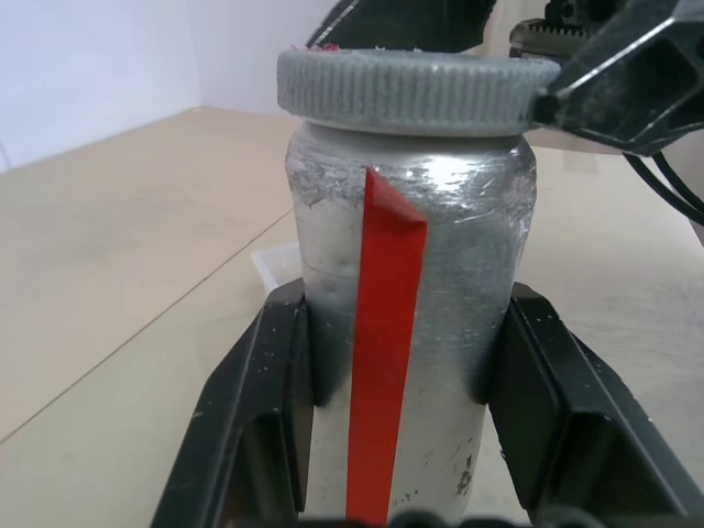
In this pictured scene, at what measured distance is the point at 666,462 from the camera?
0.192 feet

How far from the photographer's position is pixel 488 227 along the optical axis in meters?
0.06

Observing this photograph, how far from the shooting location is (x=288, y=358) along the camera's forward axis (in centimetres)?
6.6

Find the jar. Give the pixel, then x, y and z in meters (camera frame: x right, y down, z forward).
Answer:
[411,320], at (0.009, 0.009, 0.068)

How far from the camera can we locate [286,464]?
6.3cm

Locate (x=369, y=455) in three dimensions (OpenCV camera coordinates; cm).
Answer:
(0.3, 3.6, 8.2)

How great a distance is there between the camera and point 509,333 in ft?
0.25

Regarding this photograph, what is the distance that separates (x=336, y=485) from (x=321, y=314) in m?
0.04

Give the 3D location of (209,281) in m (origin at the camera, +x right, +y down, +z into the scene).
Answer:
(-0.109, 0.011, 0.332)

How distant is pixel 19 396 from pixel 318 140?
10.46 inches

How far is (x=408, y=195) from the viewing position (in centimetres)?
6.1

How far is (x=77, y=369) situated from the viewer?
0.840 ft

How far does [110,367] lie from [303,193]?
9.61 inches

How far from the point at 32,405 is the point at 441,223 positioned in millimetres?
267

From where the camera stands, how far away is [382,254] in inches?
2.50

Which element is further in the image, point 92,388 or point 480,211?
point 92,388

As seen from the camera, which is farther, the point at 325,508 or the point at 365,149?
the point at 325,508

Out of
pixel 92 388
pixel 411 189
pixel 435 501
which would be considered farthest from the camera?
pixel 92 388
